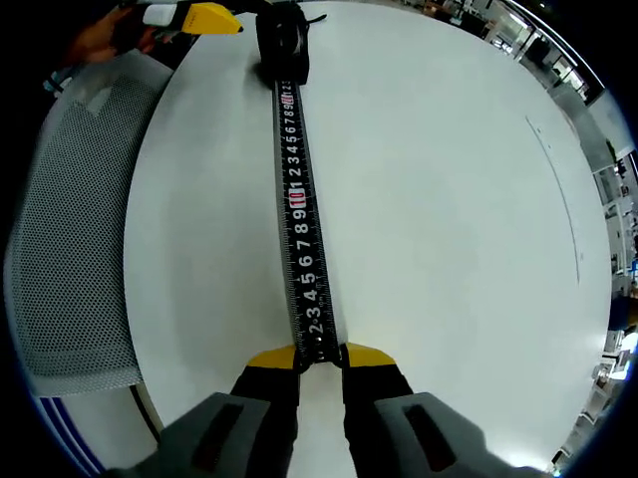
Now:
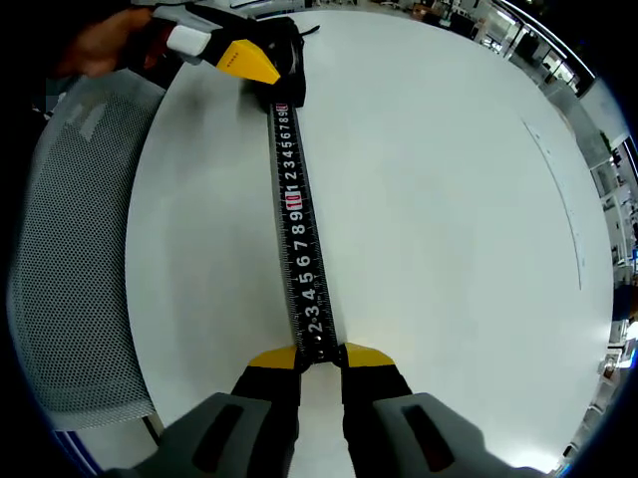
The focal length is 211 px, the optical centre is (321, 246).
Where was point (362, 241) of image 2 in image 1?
[359, 215]
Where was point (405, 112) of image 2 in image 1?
[407, 98]
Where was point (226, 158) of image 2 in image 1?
[230, 134]
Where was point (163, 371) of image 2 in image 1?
[155, 344]
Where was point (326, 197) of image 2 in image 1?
[325, 172]
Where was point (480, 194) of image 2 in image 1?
[479, 181]
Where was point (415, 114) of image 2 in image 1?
[417, 100]
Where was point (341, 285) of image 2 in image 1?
[336, 257]
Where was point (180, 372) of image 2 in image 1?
[171, 345]
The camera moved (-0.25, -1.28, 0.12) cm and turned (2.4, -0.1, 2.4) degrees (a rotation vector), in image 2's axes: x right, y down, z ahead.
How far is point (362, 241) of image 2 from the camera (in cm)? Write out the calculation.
Same point in image 1: (359, 215)
Lens distortion: small
Without the rotation = (359, 215) rotated by (-2.4, 0.1, -2.4) degrees = (358, 222)
Shift in y = 222 - 241 = -19 px
Pixels from centre = 222 - 246 = -24 px
Depth = (focal length * move down - pixels from centre * move ahead) / shift = (211 * (-1.28) - (-24) * 0.12) / (-19) = (-270.08 - (-2.88)) / (-19) = -267.2 / (-19) = 14.1 cm
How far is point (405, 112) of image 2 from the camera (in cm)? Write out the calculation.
Same point in image 1: (407, 98)
Lens distortion: too large to triangulate
Estimated depth: about 16.7 cm
